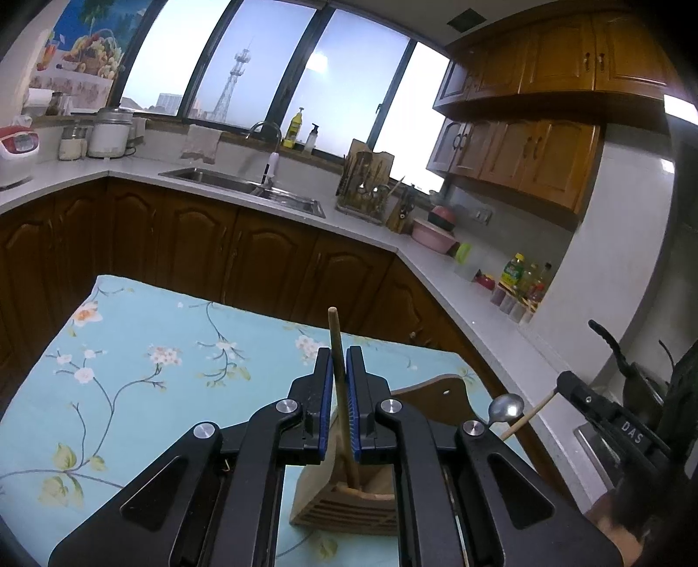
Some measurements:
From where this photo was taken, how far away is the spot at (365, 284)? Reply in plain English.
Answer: The depth of the spot at (365, 284) is 125.0 centimeters.
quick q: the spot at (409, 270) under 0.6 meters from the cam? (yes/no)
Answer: No.
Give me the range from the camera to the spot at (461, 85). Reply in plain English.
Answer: Along the camera's viewing axis, the spot at (461, 85) is 112.5 centimeters out.
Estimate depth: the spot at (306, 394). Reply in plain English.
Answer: The distance from the camera to the spot at (306, 394) is 8.4 centimeters.
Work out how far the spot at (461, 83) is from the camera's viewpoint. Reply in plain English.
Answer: In camera coordinates, the spot at (461, 83) has a depth of 112.3 centimeters.
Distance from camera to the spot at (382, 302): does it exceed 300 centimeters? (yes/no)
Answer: No.
